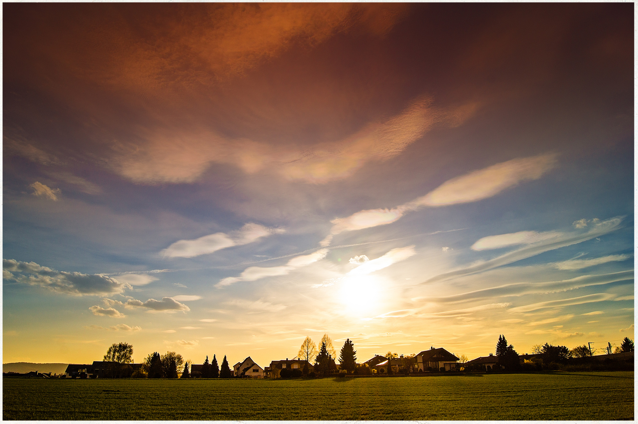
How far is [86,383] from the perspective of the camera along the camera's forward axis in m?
43.3

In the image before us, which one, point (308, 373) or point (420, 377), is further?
point (308, 373)

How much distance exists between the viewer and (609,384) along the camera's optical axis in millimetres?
31000

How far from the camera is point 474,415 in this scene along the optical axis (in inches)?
698

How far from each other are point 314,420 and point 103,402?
52.4ft

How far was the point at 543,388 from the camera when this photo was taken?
29.5 metres

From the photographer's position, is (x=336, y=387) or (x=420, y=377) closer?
(x=336, y=387)

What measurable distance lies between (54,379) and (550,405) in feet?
222

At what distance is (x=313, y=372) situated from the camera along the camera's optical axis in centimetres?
6850

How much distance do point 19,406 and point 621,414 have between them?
106 feet

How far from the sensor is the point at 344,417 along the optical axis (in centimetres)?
1739

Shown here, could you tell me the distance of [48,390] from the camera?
30.2m

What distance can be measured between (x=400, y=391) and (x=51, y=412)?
24.6 m

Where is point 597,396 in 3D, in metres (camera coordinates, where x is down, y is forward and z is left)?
(12.45, 23.06, -18.77)

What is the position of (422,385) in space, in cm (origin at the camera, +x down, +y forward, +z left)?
(1806, 3556, -1073)

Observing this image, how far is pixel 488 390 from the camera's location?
30.1 meters

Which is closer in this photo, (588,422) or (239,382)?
(588,422)

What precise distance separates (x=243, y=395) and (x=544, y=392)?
2411cm

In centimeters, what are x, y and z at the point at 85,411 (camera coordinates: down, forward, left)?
(1115, 1914, 1309)

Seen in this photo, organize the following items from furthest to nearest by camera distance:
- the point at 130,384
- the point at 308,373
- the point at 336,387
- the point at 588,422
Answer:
the point at 308,373 > the point at 130,384 > the point at 336,387 > the point at 588,422

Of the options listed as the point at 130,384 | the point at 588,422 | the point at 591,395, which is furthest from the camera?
the point at 130,384

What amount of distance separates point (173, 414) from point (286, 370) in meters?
58.0

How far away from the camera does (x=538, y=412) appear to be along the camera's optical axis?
59.1 ft
